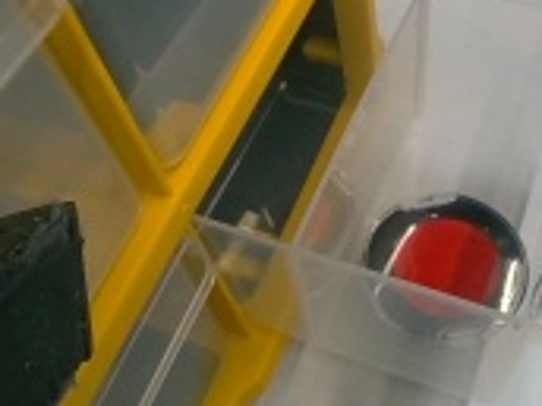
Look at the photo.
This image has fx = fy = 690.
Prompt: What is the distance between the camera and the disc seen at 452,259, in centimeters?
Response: 25.4 centimeters

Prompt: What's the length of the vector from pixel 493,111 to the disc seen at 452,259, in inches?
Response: 2.6 inches

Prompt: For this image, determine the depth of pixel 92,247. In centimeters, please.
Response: 16.2 centimeters

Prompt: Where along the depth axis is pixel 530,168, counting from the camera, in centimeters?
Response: 30.6 centimeters

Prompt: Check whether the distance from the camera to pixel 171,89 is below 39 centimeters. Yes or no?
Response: yes

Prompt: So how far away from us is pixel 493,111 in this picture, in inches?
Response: 10.6 inches

